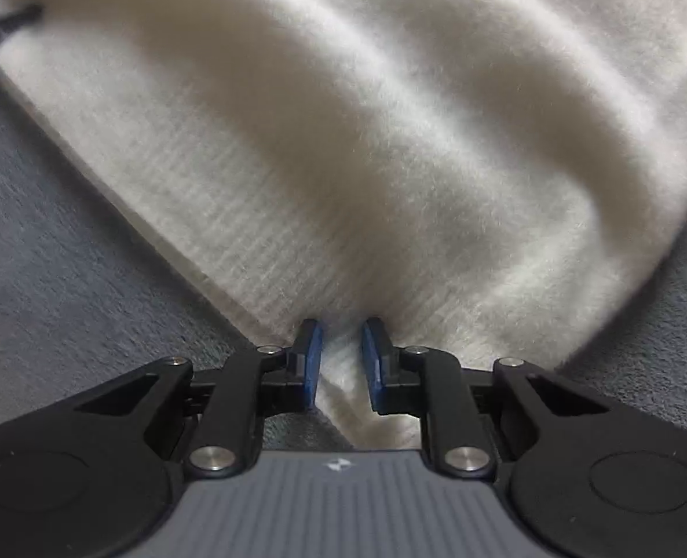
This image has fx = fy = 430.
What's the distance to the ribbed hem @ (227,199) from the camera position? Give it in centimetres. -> About 14.6 cm
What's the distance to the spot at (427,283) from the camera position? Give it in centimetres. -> About 13.9 cm
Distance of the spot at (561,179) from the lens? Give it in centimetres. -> About 14.9 cm
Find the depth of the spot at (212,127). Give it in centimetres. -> About 14.7 cm
